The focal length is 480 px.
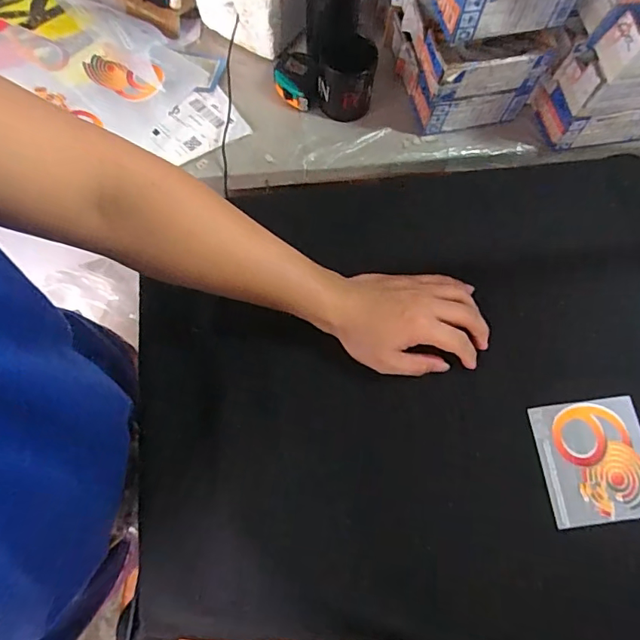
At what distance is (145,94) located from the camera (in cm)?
69.3

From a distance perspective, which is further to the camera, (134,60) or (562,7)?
(134,60)

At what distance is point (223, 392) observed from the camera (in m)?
0.508

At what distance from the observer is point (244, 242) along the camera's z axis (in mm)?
407

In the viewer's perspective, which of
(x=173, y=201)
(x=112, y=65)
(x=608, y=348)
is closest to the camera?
(x=173, y=201)

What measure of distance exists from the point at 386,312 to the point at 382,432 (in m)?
0.131

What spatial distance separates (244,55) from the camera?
30.20 inches

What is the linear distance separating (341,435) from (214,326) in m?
0.171

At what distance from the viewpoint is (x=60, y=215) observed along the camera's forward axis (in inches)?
12.65

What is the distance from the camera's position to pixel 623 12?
514 mm

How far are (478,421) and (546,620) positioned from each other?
168mm

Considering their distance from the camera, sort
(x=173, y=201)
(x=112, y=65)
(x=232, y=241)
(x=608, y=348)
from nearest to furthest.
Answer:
1. (x=173, y=201)
2. (x=232, y=241)
3. (x=608, y=348)
4. (x=112, y=65)

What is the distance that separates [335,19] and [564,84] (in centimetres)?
39.6

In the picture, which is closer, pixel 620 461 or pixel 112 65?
pixel 620 461

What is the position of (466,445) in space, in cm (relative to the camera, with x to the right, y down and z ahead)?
(14.3, 12.0, 47.9)

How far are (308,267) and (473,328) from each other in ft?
0.553

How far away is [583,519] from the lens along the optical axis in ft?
1.489

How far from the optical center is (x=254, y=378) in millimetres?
508

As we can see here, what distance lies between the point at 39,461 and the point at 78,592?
9.55 inches

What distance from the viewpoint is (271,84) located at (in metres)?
0.740

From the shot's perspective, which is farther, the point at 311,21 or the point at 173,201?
the point at 311,21

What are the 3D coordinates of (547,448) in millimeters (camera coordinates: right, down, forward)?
(218, 121, 470)

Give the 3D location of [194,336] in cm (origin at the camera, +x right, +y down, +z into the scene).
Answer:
(-12.7, 1.5, 49.8)
